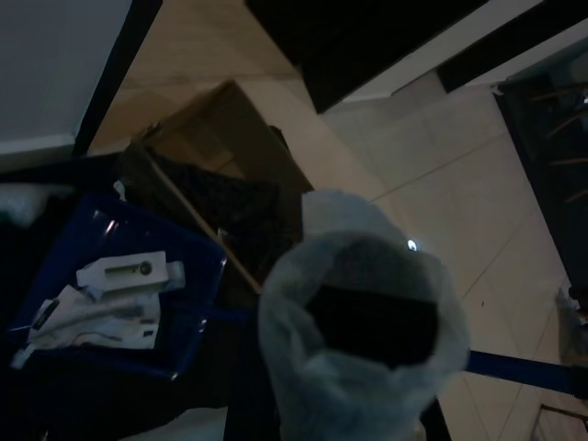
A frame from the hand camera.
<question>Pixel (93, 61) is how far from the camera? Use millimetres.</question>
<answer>Roughly 418 millimetres.</answer>
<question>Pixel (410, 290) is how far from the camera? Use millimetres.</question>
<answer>Roughly 96 millimetres.</answer>
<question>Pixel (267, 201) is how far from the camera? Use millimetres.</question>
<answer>Roughly 778 millimetres.</answer>
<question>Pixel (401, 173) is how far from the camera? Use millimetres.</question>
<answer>Roughly 1319 millimetres.</answer>
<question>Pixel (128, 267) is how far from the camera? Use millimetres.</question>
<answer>Roughly 569 millimetres.</answer>
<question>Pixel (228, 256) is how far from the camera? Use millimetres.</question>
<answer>Roughly 615 millimetres.</answer>
